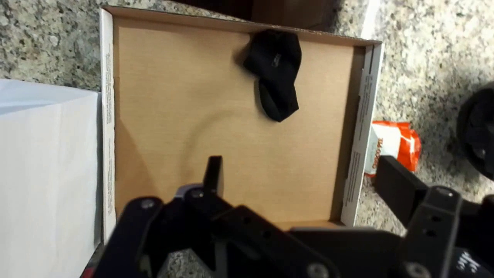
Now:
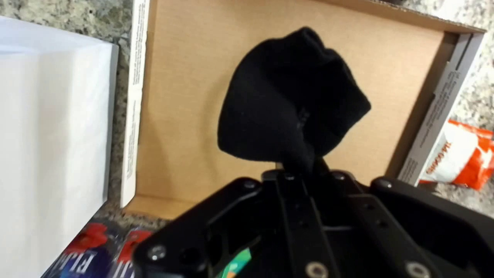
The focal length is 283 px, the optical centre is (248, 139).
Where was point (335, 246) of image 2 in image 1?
on the gripper
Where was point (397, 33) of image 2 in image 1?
[320, 52]
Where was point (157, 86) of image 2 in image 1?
[128, 124]
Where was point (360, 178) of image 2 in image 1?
[318, 174]
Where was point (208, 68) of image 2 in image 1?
[173, 101]
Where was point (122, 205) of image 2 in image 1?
hidden
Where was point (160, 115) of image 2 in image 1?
[134, 150]
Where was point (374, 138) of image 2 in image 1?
[322, 138]
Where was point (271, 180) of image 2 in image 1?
on the gripper
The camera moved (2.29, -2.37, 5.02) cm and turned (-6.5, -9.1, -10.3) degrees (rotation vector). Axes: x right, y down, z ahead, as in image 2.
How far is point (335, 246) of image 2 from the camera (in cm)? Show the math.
Match in image 1: it moves with the camera, so can't triangulate
Estimated depth ≈ 9.0 cm
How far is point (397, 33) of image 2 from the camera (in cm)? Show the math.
Match in image 1: (320, 52)
Lens distortion: small
Without the rotation = (320, 52) rotated by (6.5, 9.1, 10.3) degrees = (394, 29)
Disparity in y = 29 - 33 = -4 px, too small to triangulate
Estimated depth ≈ 35.5 cm
